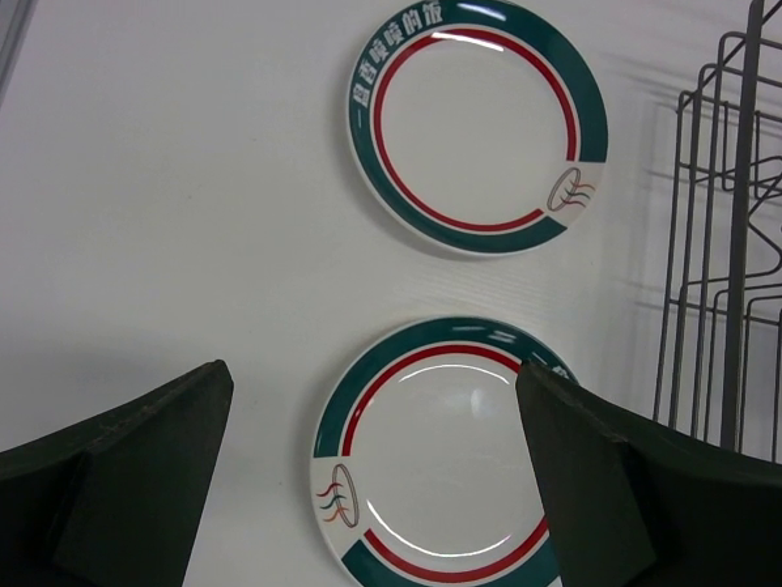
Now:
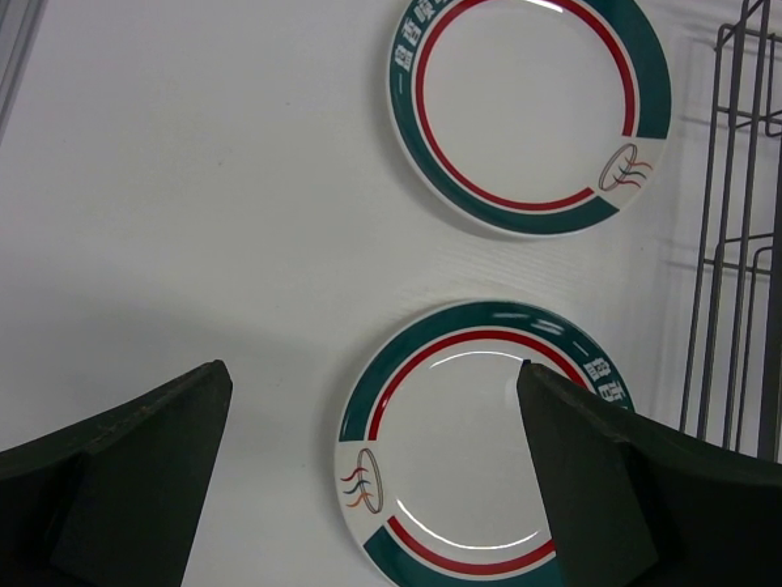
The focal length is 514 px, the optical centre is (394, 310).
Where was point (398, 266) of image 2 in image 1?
[363, 287]
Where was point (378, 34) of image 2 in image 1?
[337, 74]
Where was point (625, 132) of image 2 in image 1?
[569, 157]
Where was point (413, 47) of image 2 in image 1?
[370, 85]
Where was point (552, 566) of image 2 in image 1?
[524, 570]
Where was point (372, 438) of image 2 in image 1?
[345, 454]
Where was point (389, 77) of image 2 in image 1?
[348, 113]
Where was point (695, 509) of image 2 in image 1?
on the gripper
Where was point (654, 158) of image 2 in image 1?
[596, 180]
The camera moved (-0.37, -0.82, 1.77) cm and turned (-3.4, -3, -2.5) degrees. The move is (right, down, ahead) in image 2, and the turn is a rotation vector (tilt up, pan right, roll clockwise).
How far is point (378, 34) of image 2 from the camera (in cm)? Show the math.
Same point in image 1: (337, 74)
Lens distortion: small
Corrected for the turn = (337, 74) rotated by (3.4, 3, 2.5) degrees = (374, 35)
Disparity in x = 374 - 378 = -4 px, too small to triangulate
Estimated depth: about 34.4 cm
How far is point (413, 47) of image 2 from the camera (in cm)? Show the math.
Same point in image 1: (370, 85)
Lens distortion: small
Corrected for the turn = (370, 85) rotated by (3.4, 3, 2.5) degrees = (407, 48)
Disparity in x = 407 - 413 = -6 px, too small to triangulate
Estimated depth: about 34.0 cm
